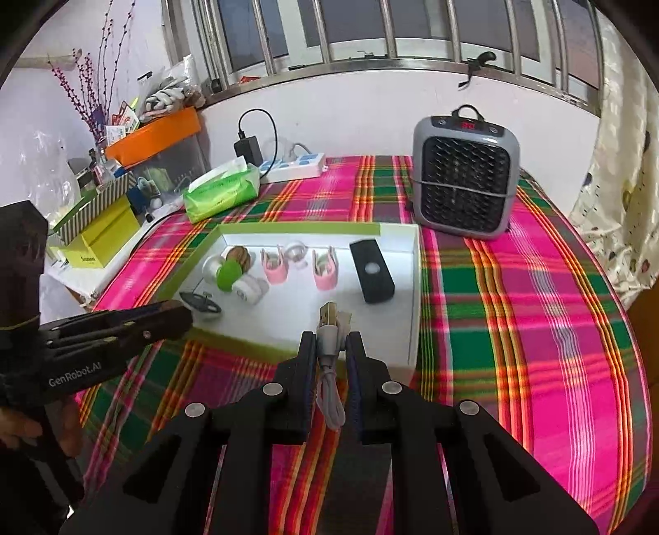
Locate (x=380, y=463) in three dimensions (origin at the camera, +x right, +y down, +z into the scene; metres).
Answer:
(0.033, 0.119, 0.126)

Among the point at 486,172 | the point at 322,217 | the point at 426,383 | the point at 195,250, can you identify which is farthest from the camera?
the point at 322,217

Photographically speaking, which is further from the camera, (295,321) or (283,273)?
(283,273)

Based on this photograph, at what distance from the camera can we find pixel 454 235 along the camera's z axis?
0.881 feet

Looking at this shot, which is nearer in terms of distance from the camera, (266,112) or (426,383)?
(426,383)

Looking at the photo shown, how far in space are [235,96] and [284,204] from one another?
0.40 metres

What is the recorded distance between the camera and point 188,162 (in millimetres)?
551

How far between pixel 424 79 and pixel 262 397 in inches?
22.45

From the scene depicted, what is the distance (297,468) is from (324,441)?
0.089ft

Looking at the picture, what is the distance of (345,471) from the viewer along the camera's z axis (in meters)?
0.13

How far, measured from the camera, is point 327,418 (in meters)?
0.11

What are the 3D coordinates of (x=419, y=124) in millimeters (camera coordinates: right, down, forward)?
(95, -155, 215)

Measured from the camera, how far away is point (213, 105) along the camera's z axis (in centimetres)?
50.9

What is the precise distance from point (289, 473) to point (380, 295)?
0.15m

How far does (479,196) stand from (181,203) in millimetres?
614

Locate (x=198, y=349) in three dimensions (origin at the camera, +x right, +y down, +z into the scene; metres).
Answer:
(-0.121, 0.069, 0.208)

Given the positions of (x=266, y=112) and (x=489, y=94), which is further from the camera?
(x=266, y=112)

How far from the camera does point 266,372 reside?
0.19 m

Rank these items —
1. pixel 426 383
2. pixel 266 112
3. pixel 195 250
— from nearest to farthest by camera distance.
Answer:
pixel 426 383 < pixel 195 250 < pixel 266 112

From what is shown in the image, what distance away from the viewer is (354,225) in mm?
250

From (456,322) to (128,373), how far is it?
0.33 meters

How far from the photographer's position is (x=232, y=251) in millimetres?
260

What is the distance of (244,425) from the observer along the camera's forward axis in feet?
0.20
